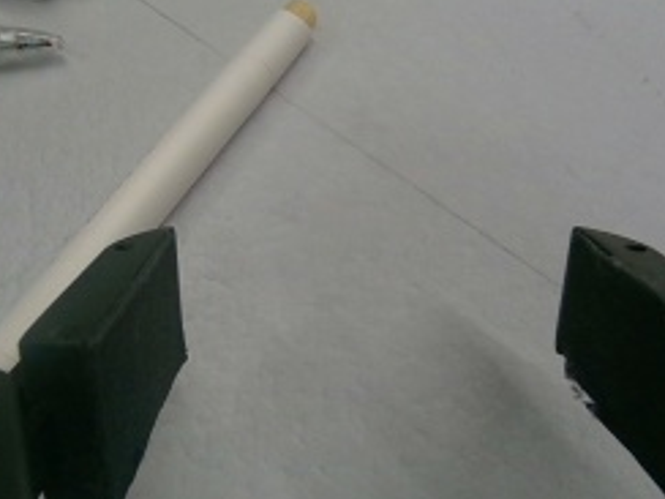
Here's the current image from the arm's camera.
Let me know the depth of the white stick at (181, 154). The white stick at (181, 154) sits about 13.7 cm away.
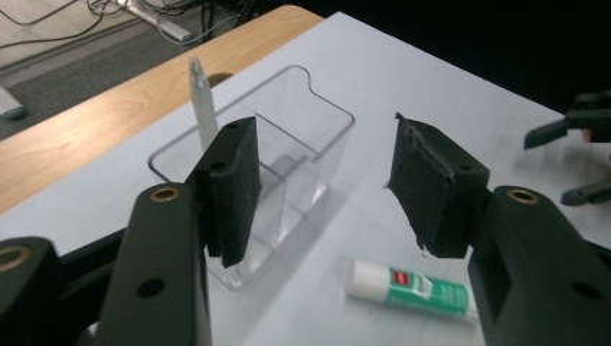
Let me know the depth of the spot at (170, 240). The spot at (170, 240) sits about 6.2 cm away.
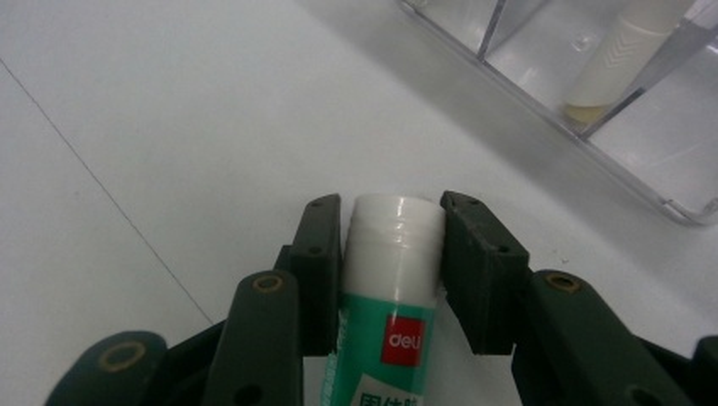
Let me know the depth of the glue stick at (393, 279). The glue stick at (393, 279) sits about 7.9 cm away.
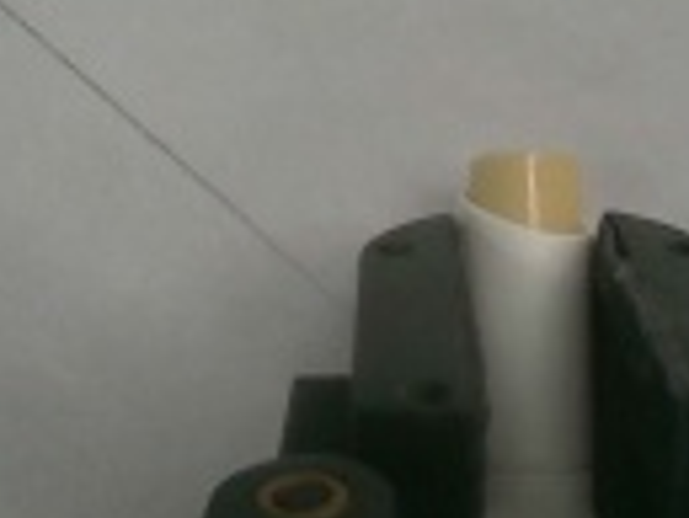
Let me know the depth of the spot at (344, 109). The spot at (344, 109) sits about 12.0 cm away.
